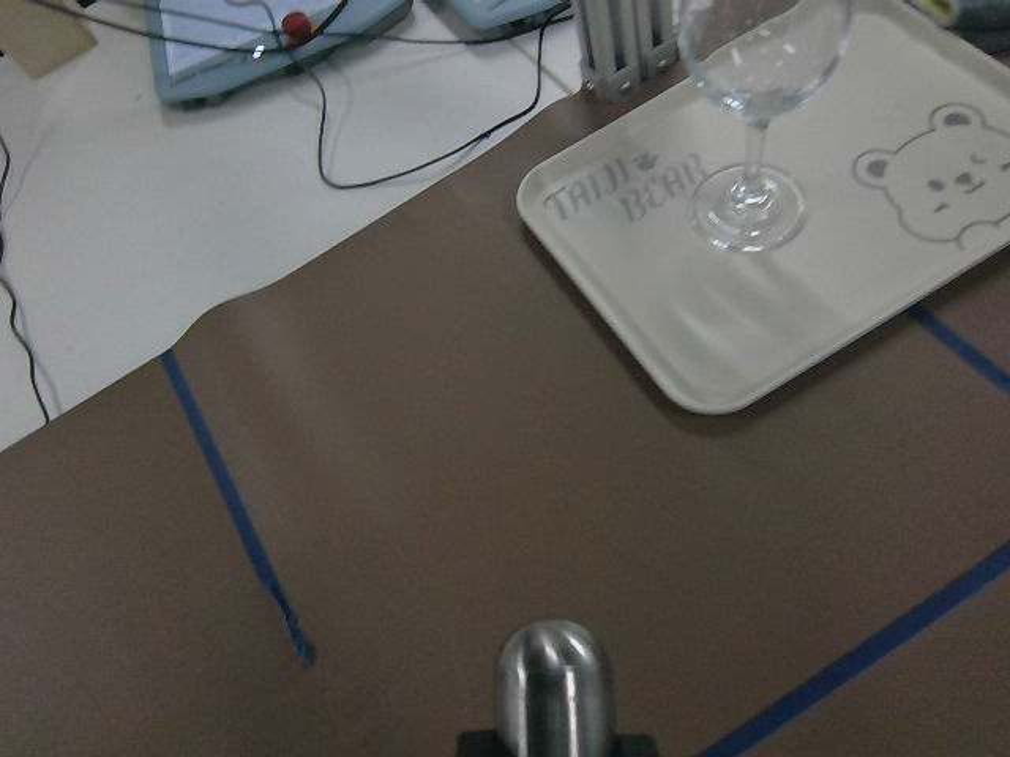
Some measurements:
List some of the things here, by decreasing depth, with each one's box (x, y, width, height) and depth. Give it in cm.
1. light blue device: [145, 0, 267, 107]; 71.2 cm
2. white tray: [518, 0, 492, 413]; 45.5 cm
3. brown cardboard piece: [0, 96, 1010, 661]; 43.9 cm

